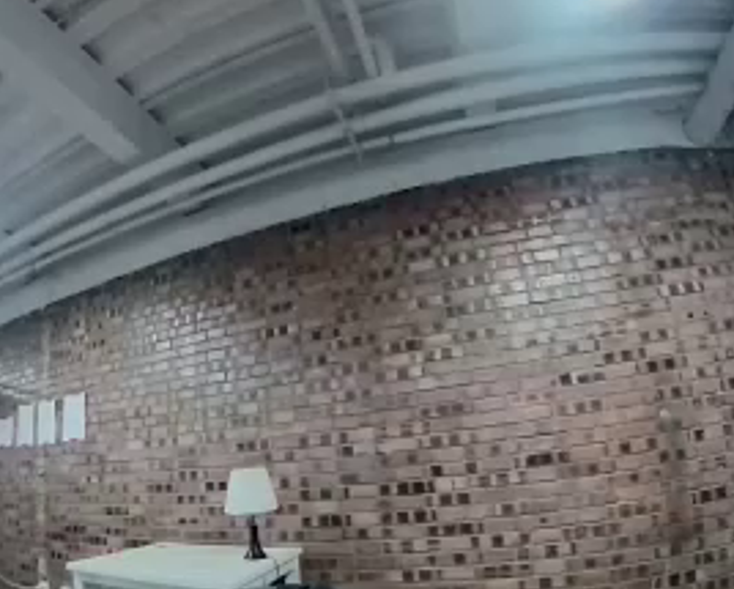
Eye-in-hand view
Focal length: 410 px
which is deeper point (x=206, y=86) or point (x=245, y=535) Point (x=206, y=86)
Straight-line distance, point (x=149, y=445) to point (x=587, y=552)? 2.15 m
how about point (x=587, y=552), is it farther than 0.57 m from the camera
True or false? True
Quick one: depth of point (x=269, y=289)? 2.09 m
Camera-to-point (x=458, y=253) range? 1.93 m
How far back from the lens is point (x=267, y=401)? 1.86 m
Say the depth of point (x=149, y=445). 1.91 m
